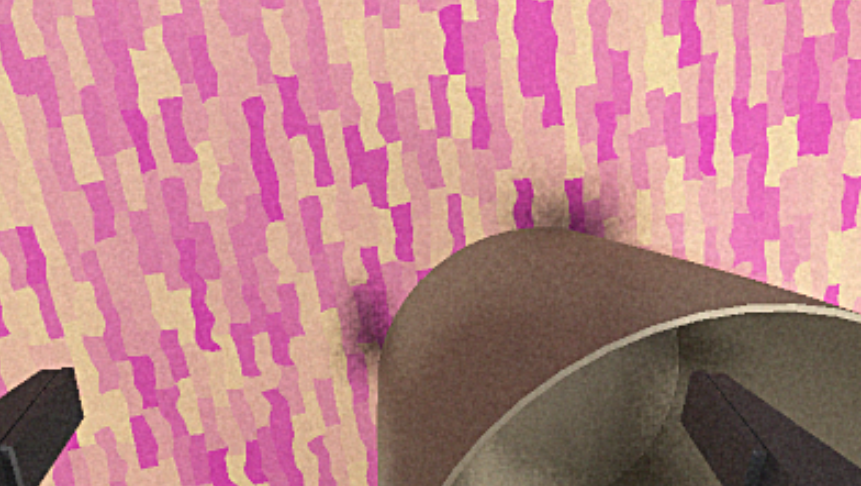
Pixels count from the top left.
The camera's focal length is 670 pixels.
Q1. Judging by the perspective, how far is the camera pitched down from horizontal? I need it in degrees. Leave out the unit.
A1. 73

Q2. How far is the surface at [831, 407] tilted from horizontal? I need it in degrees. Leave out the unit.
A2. 85

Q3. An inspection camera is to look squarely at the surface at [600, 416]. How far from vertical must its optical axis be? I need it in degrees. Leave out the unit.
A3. 0

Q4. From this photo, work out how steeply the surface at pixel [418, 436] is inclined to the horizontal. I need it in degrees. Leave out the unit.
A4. 85

